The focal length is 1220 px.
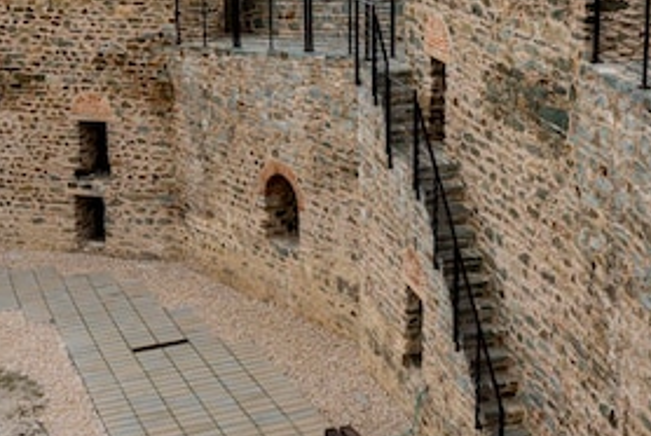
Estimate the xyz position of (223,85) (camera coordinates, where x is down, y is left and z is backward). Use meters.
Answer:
(-1.70, 1.30, -15.71)

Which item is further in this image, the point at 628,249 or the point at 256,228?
the point at 256,228

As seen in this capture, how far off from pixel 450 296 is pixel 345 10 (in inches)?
257

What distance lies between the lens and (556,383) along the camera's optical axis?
31.9 ft

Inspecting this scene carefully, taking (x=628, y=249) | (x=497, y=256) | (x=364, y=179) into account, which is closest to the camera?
(x=628, y=249)

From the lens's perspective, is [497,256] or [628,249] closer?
[628,249]

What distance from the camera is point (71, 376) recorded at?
13.8 meters

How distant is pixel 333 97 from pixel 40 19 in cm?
503

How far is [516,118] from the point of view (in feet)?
32.4

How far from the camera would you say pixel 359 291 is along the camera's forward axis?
1417 cm

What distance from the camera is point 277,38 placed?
16355 mm

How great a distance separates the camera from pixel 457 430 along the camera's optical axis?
434 inches

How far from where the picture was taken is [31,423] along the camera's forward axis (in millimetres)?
12585

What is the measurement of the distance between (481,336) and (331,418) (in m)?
2.63

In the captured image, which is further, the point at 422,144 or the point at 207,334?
the point at 207,334

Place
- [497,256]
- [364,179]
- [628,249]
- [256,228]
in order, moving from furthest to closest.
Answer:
[256,228] > [364,179] > [497,256] > [628,249]

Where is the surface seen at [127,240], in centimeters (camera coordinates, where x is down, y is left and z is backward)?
(30, 278, -1746)

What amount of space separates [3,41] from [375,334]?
7343 mm

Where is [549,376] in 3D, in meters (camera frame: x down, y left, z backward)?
(1.27, -1.80, -9.84)

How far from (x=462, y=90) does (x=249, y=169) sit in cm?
512

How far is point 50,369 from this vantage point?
45.8 feet

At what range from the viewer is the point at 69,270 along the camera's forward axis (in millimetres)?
17163

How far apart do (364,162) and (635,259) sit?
5.44m
